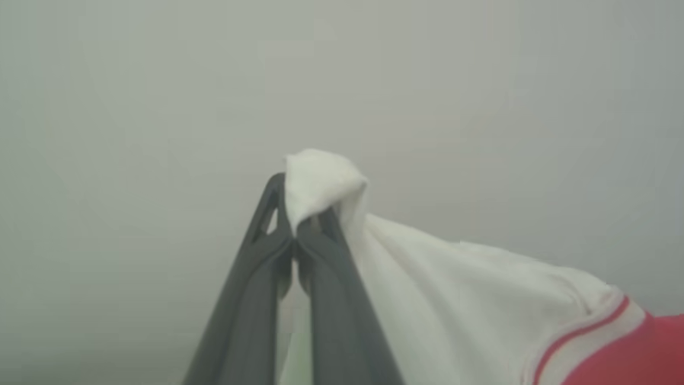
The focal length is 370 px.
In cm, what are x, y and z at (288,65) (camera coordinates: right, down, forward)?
(-5.7, -13.5, 38.0)

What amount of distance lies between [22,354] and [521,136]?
69.3cm

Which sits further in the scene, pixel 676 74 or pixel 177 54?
pixel 676 74

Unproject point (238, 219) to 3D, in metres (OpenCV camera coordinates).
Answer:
(-0.128, 0.033, 0.458)

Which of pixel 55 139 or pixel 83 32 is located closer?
pixel 83 32

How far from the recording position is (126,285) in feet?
1.55

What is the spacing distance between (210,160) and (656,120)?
21.49 inches

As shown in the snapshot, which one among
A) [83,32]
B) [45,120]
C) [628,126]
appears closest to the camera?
[83,32]

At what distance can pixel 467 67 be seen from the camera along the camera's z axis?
0.41 meters

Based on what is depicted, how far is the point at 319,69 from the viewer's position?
387 mm

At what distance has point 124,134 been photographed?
39.2 centimetres

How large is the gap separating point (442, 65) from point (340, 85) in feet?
0.37

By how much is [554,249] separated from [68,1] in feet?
2.16

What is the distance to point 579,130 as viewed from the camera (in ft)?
1.52

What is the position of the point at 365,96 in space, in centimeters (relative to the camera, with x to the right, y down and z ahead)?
(2.6, -10.7, 40.8)

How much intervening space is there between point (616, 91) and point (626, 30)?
6.9cm

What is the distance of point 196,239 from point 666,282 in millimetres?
704

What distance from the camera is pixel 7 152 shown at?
0.38m

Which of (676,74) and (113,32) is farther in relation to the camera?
(676,74)

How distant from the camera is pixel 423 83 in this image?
409 mm

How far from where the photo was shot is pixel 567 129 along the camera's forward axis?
0.46 meters

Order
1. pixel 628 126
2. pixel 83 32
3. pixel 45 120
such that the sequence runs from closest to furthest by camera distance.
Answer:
pixel 83 32, pixel 45 120, pixel 628 126

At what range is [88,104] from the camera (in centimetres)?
37.1
